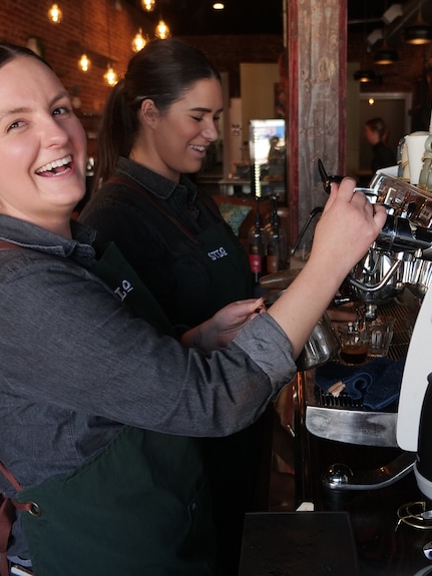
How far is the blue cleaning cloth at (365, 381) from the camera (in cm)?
129.7
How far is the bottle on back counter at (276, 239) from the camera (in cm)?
310.0
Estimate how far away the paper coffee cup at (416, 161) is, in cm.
176.5
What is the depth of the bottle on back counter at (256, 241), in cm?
296.3
